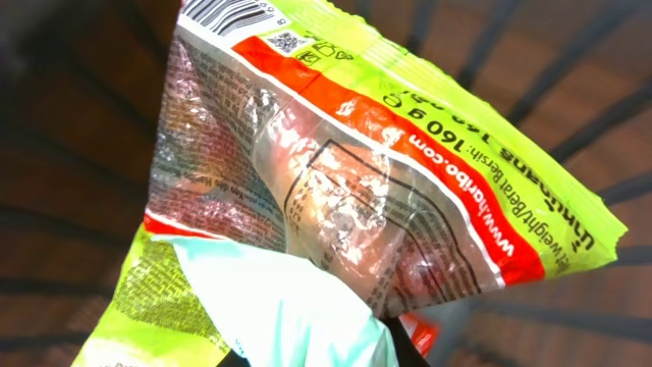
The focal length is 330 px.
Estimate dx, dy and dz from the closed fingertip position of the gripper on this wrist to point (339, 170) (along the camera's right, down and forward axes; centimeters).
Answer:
(0.4, -3.7, -1.1)

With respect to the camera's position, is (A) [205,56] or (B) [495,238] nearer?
(B) [495,238]

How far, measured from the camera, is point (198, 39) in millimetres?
97

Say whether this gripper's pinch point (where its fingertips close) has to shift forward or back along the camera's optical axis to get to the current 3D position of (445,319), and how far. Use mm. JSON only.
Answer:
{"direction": "forward", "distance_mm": 171}

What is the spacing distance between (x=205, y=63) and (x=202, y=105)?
12mm

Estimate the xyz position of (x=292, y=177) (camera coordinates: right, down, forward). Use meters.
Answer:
(-0.009, -0.002, 0.085)

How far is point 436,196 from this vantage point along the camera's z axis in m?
0.08

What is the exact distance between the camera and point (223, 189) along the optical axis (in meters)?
0.10

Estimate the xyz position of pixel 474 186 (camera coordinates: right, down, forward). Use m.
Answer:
(0.034, 0.000, 0.076)

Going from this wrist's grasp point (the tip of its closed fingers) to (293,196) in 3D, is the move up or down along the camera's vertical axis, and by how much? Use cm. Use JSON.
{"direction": "up", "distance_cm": 3.1}

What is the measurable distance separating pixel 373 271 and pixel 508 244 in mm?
31

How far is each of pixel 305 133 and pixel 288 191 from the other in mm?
16

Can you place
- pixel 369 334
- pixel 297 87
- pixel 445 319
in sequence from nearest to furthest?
pixel 369 334, pixel 297 87, pixel 445 319

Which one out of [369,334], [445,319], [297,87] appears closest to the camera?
[369,334]

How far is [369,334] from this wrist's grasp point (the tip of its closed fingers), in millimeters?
32

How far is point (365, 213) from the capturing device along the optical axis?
80 mm

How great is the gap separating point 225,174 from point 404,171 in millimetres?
52

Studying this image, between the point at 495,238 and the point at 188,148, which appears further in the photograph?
the point at 188,148

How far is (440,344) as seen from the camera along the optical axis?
0.26m

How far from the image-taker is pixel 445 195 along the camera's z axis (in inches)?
2.98

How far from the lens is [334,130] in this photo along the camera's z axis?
0.286 feet

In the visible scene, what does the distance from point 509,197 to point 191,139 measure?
0.09 metres

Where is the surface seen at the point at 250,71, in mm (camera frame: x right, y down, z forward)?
(-22, -32, 94)

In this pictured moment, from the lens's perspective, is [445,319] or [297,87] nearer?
[297,87]

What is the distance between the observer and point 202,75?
0.10m

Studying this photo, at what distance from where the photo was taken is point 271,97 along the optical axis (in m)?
0.09

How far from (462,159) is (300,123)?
0.04 meters
